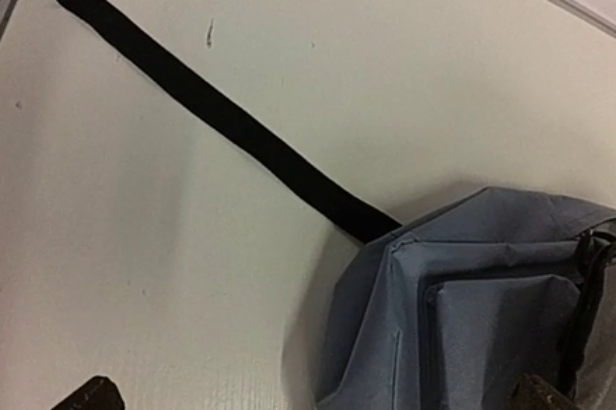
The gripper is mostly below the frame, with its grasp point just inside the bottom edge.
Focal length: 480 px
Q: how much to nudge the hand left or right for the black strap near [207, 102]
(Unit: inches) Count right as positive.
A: -3.2
